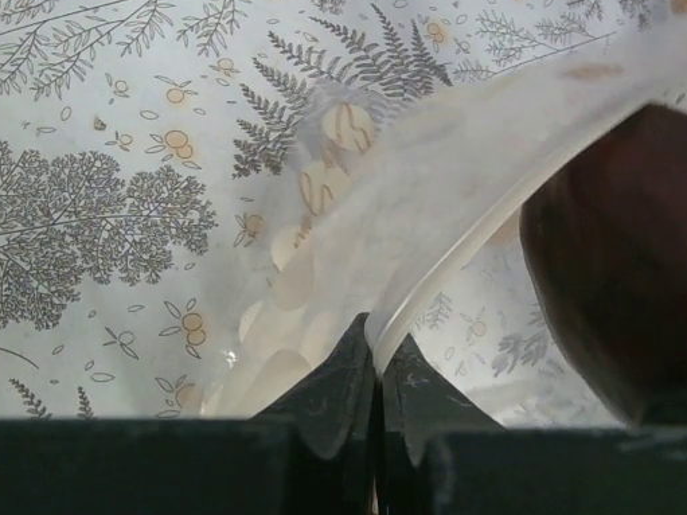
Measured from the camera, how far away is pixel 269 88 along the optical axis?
0.331 metres

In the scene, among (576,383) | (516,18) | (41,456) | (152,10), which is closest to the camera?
(41,456)

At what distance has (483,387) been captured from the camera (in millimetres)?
349

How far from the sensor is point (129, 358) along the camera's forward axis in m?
0.289

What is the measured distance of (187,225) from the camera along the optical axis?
0.307 meters

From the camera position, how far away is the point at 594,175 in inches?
4.99

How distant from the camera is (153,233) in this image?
0.301m

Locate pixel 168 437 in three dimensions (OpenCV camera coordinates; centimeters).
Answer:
(-1.0, 1.1, 3.5)

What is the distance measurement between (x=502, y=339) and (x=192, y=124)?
22.2cm

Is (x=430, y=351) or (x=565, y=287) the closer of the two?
(x=565, y=287)

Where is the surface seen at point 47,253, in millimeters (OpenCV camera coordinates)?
(-139, -2, 284)

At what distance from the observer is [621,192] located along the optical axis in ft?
0.398

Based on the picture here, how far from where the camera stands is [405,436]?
7.4 centimetres

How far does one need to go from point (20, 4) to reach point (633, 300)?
314 millimetres

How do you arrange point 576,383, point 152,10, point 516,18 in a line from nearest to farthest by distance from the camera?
point 152,10 < point 576,383 < point 516,18

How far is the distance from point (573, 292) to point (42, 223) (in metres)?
0.252

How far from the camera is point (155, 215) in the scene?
0.302 metres

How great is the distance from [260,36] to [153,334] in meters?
0.175

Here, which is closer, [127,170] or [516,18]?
[127,170]

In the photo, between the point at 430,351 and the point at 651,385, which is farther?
the point at 430,351

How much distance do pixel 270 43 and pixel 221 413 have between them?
20.6cm

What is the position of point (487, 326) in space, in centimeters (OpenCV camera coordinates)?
(9.0, 4.3, 35.6)

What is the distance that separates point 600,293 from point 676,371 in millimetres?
22
